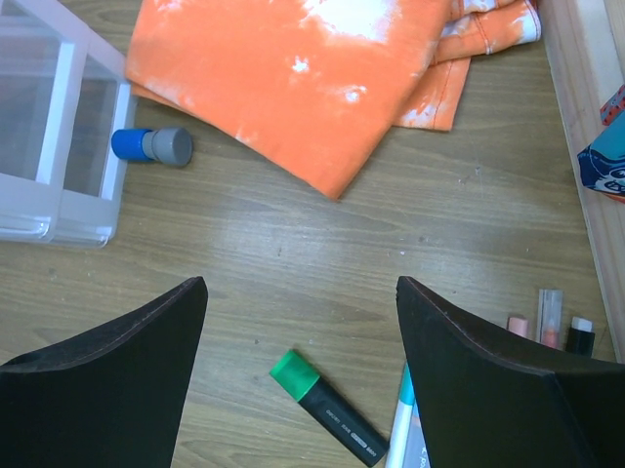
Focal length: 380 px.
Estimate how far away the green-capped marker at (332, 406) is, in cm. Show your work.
Real size ≈ 2.7 cm
Edge pixels: (317, 421), (343, 396)
Size in pixels = √((343 - 317)² + (421 - 396)²) = 36 px
Depth = focal length · real size / size in pixels = 380 · 2.7 / 36 = 28.5 cm
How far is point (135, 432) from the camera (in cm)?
9.1
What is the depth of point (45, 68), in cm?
27.5
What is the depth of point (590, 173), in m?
0.228
